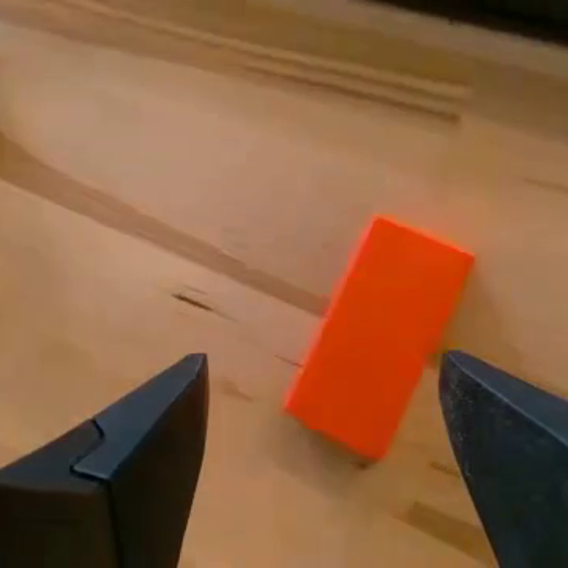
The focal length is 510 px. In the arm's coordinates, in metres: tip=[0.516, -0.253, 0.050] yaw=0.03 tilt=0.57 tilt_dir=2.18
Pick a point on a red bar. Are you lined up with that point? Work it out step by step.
Red bar: pixel (382, 335)
Going straight down, the gripper lands at: (359, 365)
Offset right in the picture ≈ 0.006 m
Offset up in the picture ≈ 0.008 m
Picture right, in the arm's axes = (cos(yaw), sin(yaw)) = (cos(0.03), sin(0.03)) = (1.000, 0.030)
Picture up, in the arm's axes = (-sin(yaw), cos(yaw)) = (-0.030, 1.000)
Move = offset right × picture right + offset up × picture up = 0.006 × (1.000, 0.030) + 0.008 × (-0.030, 1.000) = (0.006, 0.008) m
New position = tip + move = (0.516, -0.253) + (0.006, 0.008) = (0.522, -0.245) m
Length of the move = √(0.006² + 0.008²) = 0.010 m
Lined up (within 0.02 m)? 0.010 < 0.02, so yes
